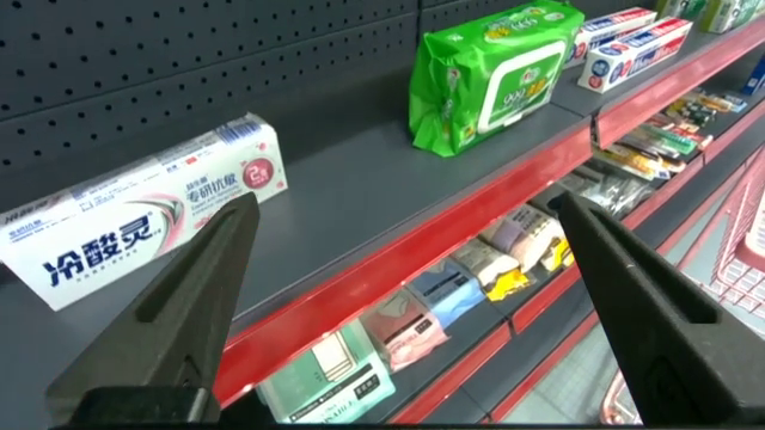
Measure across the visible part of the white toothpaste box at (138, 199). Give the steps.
Actual span ≈ 7.2 cm
Opposite edges: (125, 166), (161, 254)
Apparent span = √((161 − 125)² + (254 − 166)²) = 95 px
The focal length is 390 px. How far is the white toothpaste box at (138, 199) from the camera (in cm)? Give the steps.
Distance from the camera = focal length × actual span ÷ apparent span = 390 × 7.2 ÷ 95 = 29.6 cm
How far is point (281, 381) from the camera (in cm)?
57.5
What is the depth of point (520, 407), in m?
1.123
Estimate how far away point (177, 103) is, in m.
0.457
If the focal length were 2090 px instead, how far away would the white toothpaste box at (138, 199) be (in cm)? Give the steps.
Distance from the camera = focal length × actual span ÷ apparent span = 2090 × 7.2 ÷ 95 = 158.4 cm
